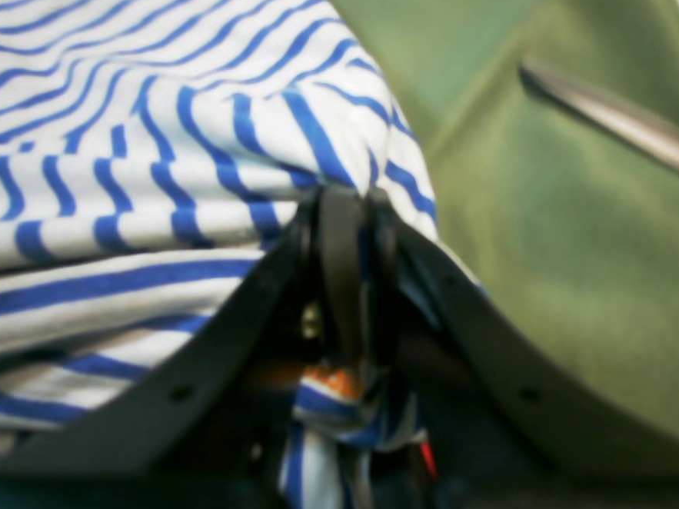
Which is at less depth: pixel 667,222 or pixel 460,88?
Pixel 667,222
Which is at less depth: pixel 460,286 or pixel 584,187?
Pixel 460,286
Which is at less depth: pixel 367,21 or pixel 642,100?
Pixel 642,100
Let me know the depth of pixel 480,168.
16.1 centimetres
